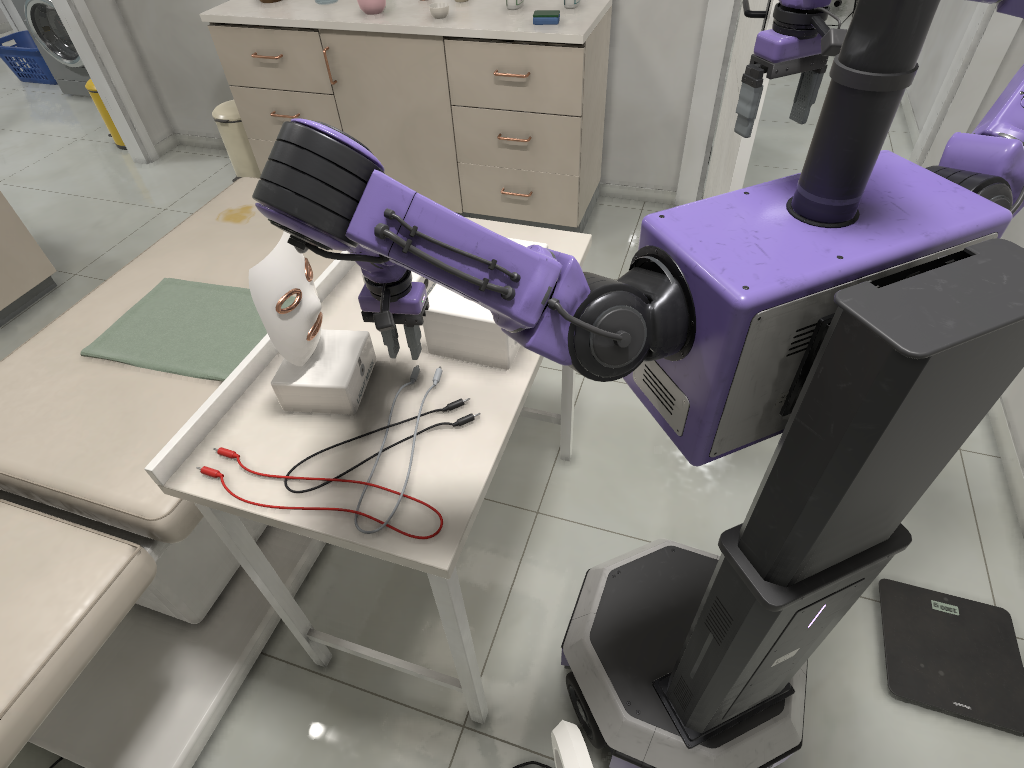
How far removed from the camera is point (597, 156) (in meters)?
2.82

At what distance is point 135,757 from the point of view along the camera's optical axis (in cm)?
132.2

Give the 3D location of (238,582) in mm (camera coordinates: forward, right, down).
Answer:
(1600, -726, 527)

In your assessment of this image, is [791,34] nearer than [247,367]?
Yes

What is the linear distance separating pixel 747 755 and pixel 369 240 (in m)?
1.19

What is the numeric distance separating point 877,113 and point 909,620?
145.2 cm

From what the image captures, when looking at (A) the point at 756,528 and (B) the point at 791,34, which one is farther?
(B) the point at 791,34

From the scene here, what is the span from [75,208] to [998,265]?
3.94 meters

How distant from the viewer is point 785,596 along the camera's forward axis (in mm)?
731

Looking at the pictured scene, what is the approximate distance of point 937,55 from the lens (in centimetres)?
324.9

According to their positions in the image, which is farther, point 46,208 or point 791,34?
point 46,208

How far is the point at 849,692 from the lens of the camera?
4.645 feet

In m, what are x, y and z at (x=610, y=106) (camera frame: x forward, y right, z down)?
(2.759, 0.451, -1.271)

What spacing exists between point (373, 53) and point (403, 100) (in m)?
0.20

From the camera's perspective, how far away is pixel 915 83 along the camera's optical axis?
3.54 metres

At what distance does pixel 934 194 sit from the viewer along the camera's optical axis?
62.6 cm

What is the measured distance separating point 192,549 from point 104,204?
267.0cm

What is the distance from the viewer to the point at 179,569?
1.41 m

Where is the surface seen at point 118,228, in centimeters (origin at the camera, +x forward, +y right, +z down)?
(305.2, -199.4, -78.8)

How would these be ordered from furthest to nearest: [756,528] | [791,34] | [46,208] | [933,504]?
[46,208], [933,504], [791,34], [756,528]

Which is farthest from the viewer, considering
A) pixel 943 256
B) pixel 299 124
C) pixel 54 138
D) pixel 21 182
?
pixel 54 138

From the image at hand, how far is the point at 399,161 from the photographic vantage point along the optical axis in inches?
108.02

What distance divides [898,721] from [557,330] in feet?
4.66
